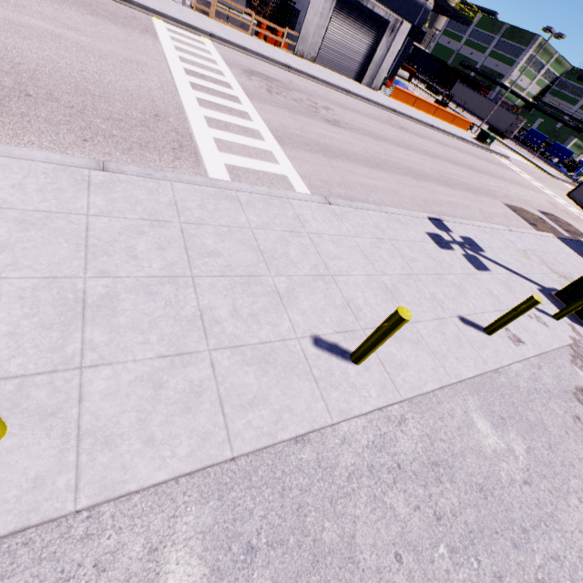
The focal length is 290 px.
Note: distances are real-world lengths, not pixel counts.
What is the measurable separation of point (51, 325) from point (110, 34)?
12926 mm

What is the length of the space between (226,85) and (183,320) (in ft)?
39.3

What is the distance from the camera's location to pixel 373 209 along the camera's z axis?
8.52 metres

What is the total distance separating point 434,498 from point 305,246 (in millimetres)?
4471

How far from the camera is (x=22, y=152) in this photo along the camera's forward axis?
15.2ft

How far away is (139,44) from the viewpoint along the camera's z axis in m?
11.1

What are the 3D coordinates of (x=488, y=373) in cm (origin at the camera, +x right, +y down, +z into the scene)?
(388, 162, 574)

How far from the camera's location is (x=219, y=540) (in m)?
2.63

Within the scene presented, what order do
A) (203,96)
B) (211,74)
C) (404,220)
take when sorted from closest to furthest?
1. (404,220)
2. (203,96)
3. (211,74)

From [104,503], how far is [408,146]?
2037cm

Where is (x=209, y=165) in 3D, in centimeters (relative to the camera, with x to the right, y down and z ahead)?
(-200, -310, 717)

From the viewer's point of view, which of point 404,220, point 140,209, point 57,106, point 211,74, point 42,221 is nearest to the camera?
point 42,221

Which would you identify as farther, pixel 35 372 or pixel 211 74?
pixel 211 74

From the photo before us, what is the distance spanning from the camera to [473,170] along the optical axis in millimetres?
20453

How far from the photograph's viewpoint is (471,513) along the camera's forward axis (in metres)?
3.71

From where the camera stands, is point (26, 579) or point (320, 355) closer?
point (26, 579)

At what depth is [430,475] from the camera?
3834 millimetres

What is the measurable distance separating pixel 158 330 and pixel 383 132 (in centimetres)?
1859

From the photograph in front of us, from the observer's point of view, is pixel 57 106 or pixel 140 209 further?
pixel 57 106

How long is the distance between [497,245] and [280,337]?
10435 millimetres

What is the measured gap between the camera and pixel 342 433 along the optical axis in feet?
12.3

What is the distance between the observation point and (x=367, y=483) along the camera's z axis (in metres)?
3.46

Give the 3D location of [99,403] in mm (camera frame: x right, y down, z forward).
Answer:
(-1872, 1089, 2846)
